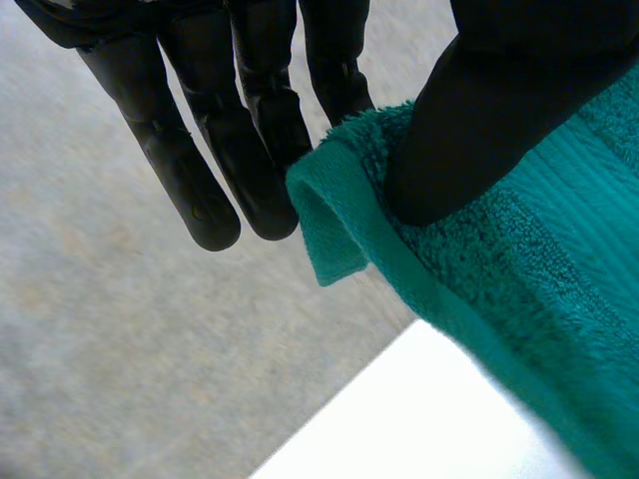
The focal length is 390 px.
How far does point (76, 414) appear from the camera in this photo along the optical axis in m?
0.556

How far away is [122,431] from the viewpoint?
0.568 m

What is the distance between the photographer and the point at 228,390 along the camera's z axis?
0.604 meters

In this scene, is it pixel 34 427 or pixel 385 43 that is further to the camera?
pixel 385 43

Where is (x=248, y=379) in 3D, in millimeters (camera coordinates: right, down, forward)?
(-113, 214, 612)

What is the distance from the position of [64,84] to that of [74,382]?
1.418 ft

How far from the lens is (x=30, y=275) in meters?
0.547

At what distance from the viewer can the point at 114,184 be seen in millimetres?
576

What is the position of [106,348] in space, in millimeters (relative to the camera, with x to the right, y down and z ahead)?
(-312, 154, 567)

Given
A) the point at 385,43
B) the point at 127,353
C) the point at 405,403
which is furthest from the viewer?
the point at 385,43

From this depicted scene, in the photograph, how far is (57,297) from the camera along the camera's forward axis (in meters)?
0.554

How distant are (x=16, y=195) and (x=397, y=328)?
613 millimetres

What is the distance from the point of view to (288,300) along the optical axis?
0.630 meters

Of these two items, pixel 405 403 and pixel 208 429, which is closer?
pixel 405 403

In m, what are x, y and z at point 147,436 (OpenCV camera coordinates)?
(-0.257, 0.287, 0.576)

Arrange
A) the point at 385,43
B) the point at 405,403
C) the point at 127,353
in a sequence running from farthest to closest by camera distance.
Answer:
the point at 385,43 > the point at 127,353 > the point at 405,403

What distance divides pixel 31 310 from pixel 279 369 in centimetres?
36.5

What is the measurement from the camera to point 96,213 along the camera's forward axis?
56.9 cm

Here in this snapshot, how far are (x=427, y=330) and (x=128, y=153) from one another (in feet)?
1.746

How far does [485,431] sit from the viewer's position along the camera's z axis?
1.205 ft

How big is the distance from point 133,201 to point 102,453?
37.0cm

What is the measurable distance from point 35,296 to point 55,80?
313 mm
